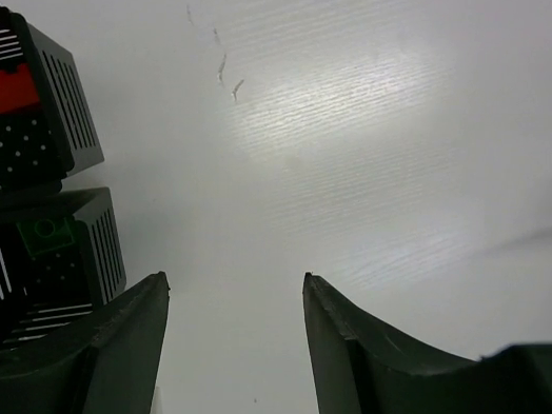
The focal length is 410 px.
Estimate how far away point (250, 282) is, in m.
0.33
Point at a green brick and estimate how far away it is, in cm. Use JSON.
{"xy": [42, 233], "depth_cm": 27.8}
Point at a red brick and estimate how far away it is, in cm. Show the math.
Location: (14, 87)
Endpoints: (5, 70), (16, 109)
Apparent size = √((16 - 5)² + (109 - 70)²) = 41 px
True size ≈ 2.4 cm
Depth = focal length · true size / apparent size = 410 · 2.4 / 41 = 24.0 cm
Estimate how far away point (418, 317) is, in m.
0.37
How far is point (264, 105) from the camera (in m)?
0.30
